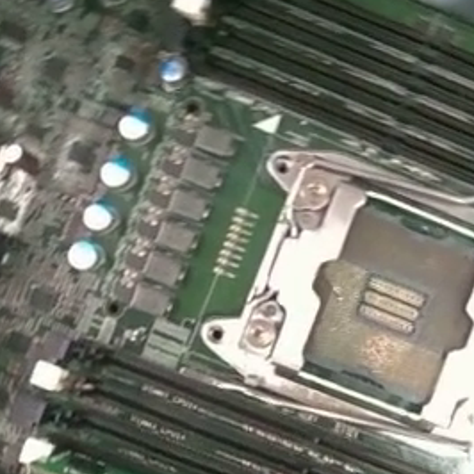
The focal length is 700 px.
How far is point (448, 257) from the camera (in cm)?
21.8
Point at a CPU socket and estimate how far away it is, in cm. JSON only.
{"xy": [385, 319], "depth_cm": 21.8}
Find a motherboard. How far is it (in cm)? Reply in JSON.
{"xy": [269, 253], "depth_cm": 21.5}
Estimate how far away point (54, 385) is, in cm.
19.8
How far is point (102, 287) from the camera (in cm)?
21.7
